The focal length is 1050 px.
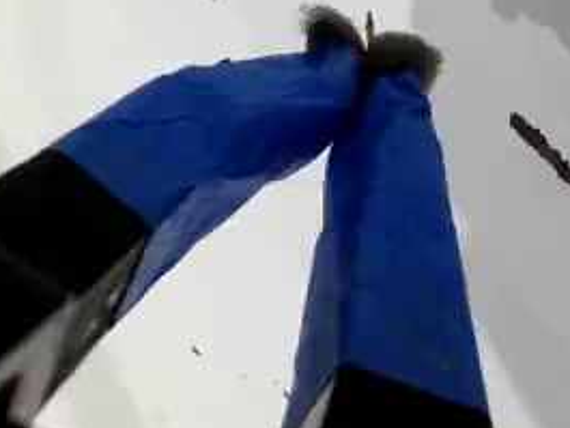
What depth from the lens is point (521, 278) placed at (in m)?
0.178

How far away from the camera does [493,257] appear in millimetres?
182

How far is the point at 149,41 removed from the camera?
9.88 inches

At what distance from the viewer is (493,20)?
0.169 metres

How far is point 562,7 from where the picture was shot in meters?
0.158

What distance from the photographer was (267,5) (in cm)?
21.3

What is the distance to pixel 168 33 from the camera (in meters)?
0.244

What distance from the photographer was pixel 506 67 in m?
0.169
